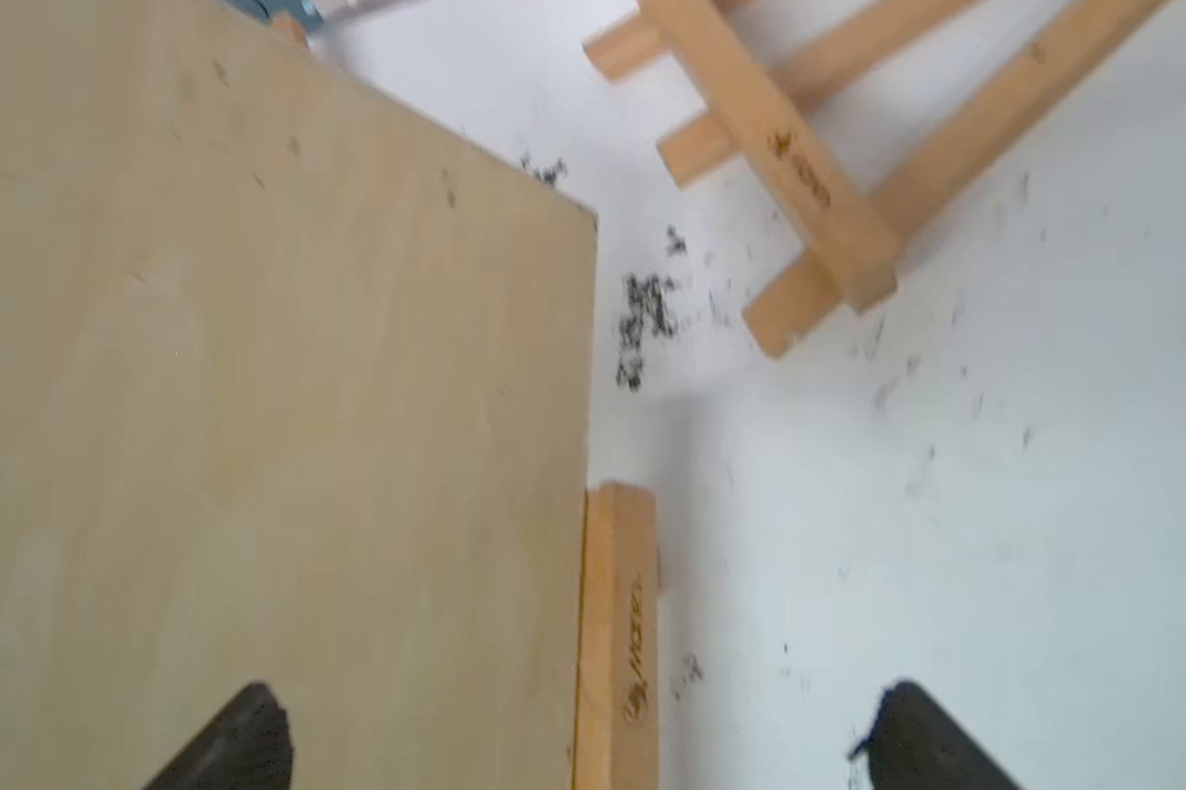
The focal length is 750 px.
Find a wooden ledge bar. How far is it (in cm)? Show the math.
Pixel: (621, 736)
Edge pixels: (576, 725), (659, 725)
Apparent span = 659 - 576 = 83 px
Real span ≈ 2.5 cm
Depth = focal length * real span / apparent span = 750 * 2.5 / 83 = 22.6 cm
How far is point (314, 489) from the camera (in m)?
0.174
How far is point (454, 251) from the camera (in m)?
0.223
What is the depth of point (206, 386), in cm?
16.3
